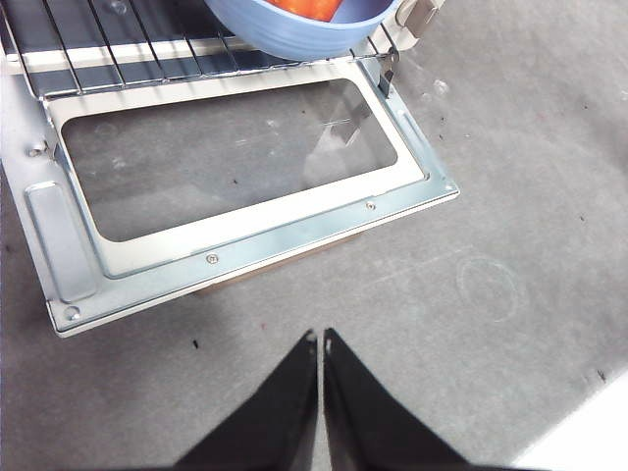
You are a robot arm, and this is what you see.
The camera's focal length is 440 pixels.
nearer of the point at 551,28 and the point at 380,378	The point at 380,378.
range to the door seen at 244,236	28 centimeters.
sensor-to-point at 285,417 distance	8 centimeters.
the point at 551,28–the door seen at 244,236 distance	58 centimeters.
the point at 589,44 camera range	64 centimeters.
